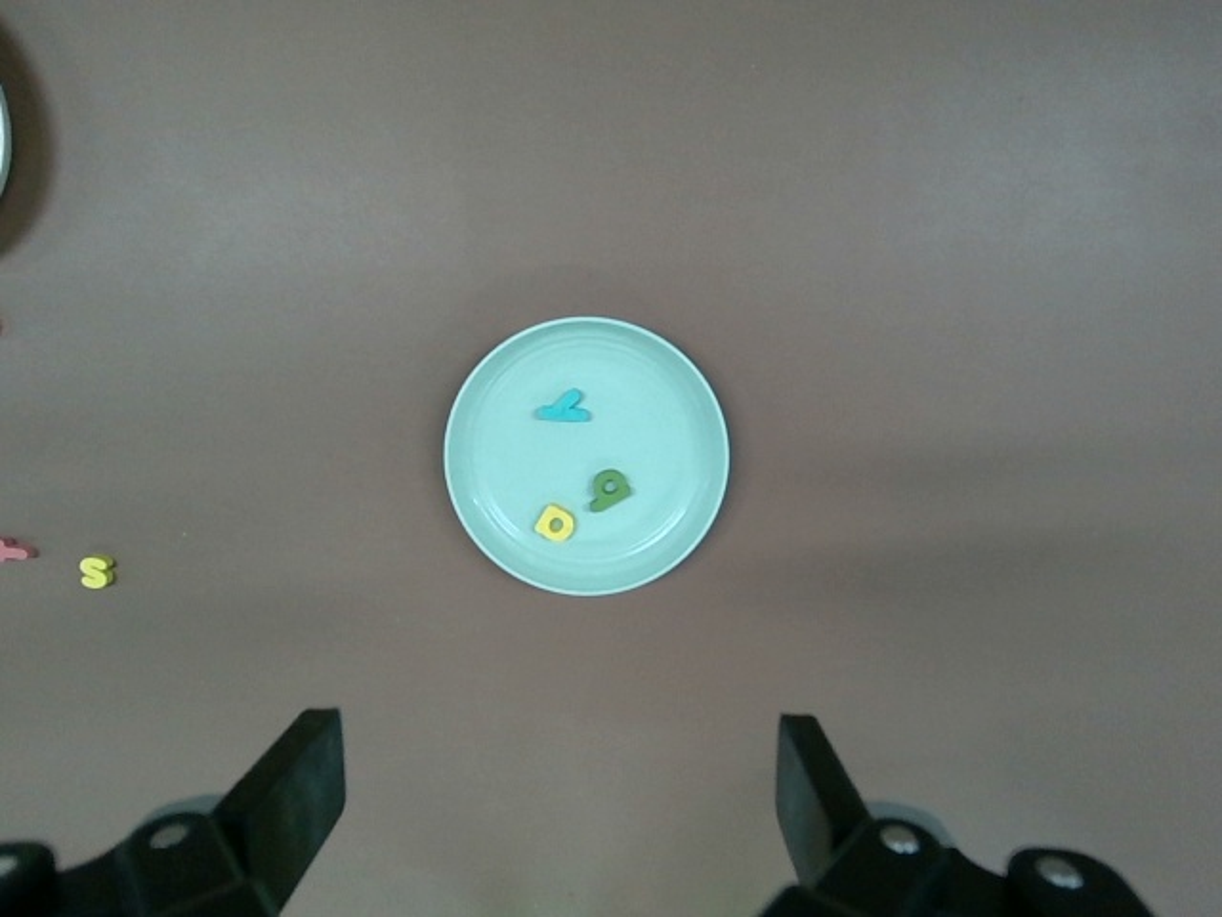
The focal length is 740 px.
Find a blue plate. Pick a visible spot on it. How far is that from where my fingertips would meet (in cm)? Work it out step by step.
Where the fingertips would meet: pixel (567, 730), depth ≈ 16.4 cm
Blue plate: pixel (587, 444), depth ≈ 53.3 cm
Forward = object depth - fingertip depth = 53.3 - 16.4 = 36.9 cm
Right of the fingertips ≈ -1.0 cm
Down from the fingertips ≈ -7.2 cm
Total distance = √(forward² + right² + down²) = √(36.9² + (-1.0)² + (-7.2)²) = 37.6 cm
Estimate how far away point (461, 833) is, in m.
0.608
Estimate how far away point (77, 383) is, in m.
0.531
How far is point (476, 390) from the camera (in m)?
0.513
